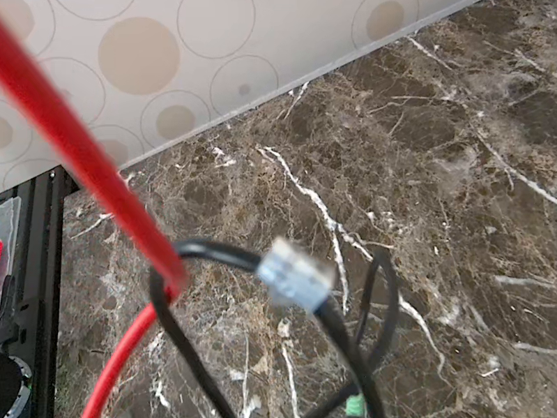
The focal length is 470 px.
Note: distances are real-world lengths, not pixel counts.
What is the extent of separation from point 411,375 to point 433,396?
0.020 meters

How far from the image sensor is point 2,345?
490 millimetres

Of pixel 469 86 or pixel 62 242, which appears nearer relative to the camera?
pixel 469 86

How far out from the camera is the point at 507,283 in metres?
0.399

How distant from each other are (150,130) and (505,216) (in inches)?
18.65

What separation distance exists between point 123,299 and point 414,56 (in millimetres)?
440

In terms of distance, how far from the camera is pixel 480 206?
17.58 inches

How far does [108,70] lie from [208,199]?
8.61 inches

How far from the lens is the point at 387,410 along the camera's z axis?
0.370 meters

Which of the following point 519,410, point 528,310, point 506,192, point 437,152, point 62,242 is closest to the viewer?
point 519,410

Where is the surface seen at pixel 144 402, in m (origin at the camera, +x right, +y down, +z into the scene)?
(-0.121, 0.161, 0.426)

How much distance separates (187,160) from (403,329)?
33.1 centimetres

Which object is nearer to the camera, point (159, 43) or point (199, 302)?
point (199, 302)

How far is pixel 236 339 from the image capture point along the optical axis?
436 mm

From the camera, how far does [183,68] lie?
2.052 ft

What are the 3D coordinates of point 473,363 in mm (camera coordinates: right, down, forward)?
(146, 108, 373)

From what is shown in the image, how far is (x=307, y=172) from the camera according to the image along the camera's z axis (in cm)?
52.8

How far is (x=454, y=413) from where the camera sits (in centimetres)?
35.7

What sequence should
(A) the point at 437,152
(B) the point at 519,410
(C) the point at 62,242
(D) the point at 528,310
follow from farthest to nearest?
1. (C) the point at 62,242
2. (A) the point at 437,152
3. (D) the point at 528,310
4. (B) the point at 519,410

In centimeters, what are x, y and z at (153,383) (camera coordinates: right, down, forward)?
(-11.6, 14.8, 43.4)

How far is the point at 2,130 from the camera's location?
1.983 ft

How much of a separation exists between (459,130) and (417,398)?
10.40 inches

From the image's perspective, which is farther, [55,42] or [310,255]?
[55,42]
